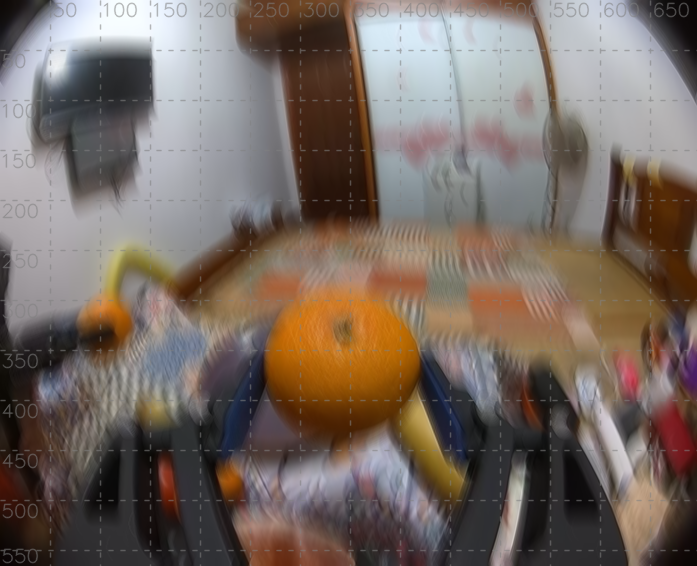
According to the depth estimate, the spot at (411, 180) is 6.3 feet from the camera.
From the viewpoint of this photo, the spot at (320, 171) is 8.7 feet away.
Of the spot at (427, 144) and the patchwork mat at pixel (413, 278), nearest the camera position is the patchwork mat at pixel (413, 278).
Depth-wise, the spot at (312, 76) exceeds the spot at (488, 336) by 5.1 feet.
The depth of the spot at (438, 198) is 5.1 feet.
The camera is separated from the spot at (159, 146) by 3.8 feet.
